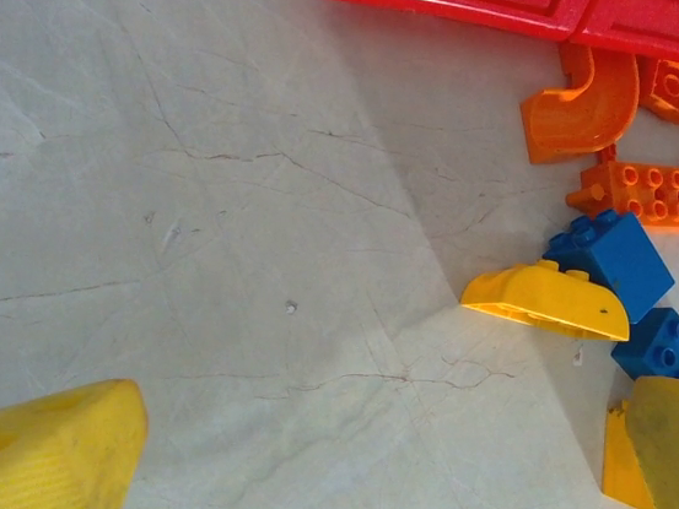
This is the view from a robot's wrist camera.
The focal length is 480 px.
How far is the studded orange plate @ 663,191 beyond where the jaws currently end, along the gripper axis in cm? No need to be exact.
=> 15 cm
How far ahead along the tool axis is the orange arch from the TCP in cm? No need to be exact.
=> 17 cm
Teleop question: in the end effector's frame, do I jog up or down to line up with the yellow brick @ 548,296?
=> down
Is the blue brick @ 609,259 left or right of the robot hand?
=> right
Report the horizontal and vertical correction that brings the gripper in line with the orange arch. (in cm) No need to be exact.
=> right 10 cm, then up 2 cm
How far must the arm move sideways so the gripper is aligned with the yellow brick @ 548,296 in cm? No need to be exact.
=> right 6 cm
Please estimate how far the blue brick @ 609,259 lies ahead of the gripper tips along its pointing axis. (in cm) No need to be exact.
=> 11 cm
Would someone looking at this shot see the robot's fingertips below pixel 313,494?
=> no
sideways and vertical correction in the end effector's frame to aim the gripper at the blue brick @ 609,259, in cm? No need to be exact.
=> right 10 cm, then down 3 cm
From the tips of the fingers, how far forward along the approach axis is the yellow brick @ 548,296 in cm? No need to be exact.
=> 9 cm
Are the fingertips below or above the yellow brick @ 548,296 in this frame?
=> below
